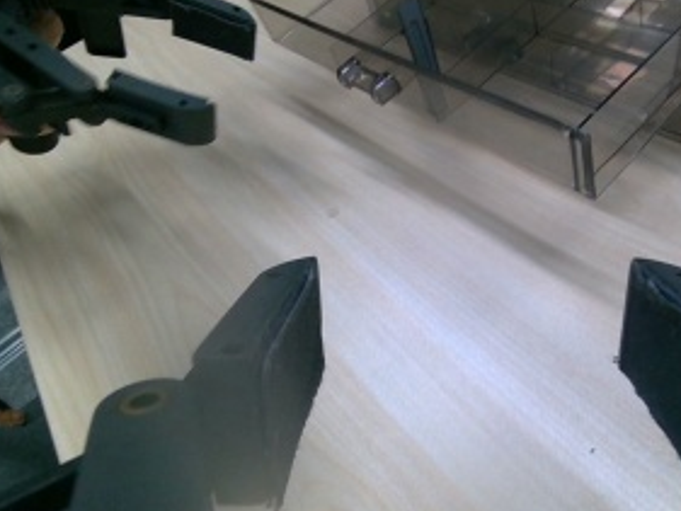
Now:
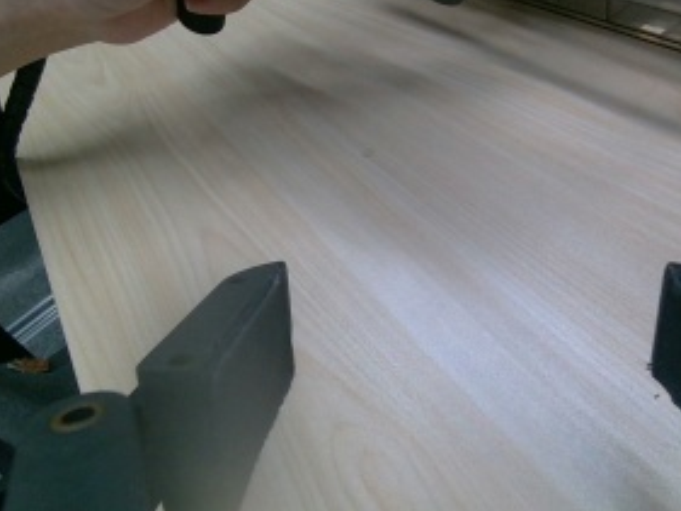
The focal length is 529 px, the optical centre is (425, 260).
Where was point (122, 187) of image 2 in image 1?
[95, 244]
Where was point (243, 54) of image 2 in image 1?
hidden
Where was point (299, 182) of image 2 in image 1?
[267, 241]
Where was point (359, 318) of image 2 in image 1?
[325, 378]
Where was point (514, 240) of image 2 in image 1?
[467, 301]
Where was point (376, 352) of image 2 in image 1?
[341, 411]
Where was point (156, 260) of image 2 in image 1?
[130, 319]
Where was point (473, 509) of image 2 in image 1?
out of view
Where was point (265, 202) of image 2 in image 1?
[235, 261]
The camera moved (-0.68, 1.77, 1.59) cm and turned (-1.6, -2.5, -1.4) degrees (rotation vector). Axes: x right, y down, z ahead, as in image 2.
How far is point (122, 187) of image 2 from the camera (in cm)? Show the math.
Match in image 1: (95, 244)
Lens distortion: small
With the camera's turn undone = (95, 244) rotated by (1.6, 2.5, 1.4) degrees = (126, 222)
Parallax in y = 222 - 187 = 35 px
Pixels from centre = 222 - 260 = -38 px
Depth = (focal length × move down - pixels from centre × move ahead) / parallax = (529 × 1.77 - (-38) × 1.59) / 35 = (936.33 - (-60.42)) / 35 = 996.75 / 35 = 28.5 cm
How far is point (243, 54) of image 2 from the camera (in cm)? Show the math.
Match in image 1: hidden, so can't triangulate
Depth by eye ≈ 33.3 cm
